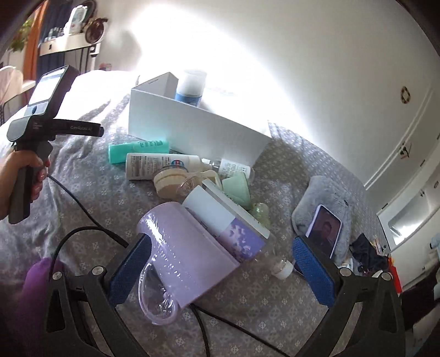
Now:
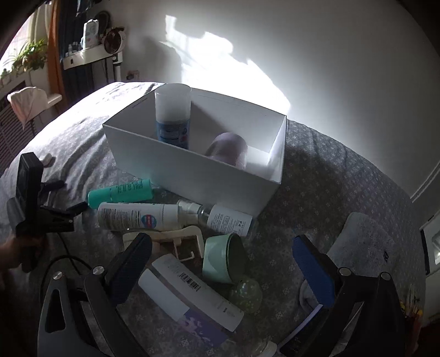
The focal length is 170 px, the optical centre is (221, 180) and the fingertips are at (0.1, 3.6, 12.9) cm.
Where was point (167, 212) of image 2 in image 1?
[192, 159]
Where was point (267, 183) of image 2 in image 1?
[263, 138]
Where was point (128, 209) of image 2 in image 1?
[158, 156]
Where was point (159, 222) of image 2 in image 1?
[186, 166]
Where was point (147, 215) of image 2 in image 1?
[176, 160]
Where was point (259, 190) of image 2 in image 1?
[255, 145]
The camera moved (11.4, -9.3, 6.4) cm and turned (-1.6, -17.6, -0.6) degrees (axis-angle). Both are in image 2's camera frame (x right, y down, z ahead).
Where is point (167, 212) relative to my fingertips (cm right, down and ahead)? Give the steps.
In image 1: (192, 159)
Lens distortion: small
Without the rotation = (192, 159) rotated by (1.6, 17.6, 0.6) degrees = (245, 154)
Shift in x = 245 - 167 = 78 px
Pixels from centre = 245 - 221 = 24 px
Depth = (focal length · move right - pixels from centre · move ahead) / shift = (170 · 11.4 - 24 · 6.4) / 78 = (1938 - 153.6) / 78 = 1784.4 / 78 = 22.9 cm
Right of the camera ≈ -7.6 cm
Down from the camera ≈ 4.6 cm
From the fingertips = (right, down, depth) - fingertips = (-7.6, 4.6, 22.9) - (0.1, 3.6, 12.9) = (-7.7, 1.0, 10.0) cm
Between the fingers? no
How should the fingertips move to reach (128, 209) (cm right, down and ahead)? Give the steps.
In image 1: (158, 156)
Lens distortion: too large to triangulate
Depth ≈ 21.5 cm
Right of the camera ≈ -13.3 cm
Down from the camera ≈ 4.2 cm
From the fingertips = (right, down, depth) - fingertips = (-13.3, 4.2, 21.5) - (0.1, 3.6, 12.9) = (-13.4, 0.6, 8.6) cm
Between the fingers? no
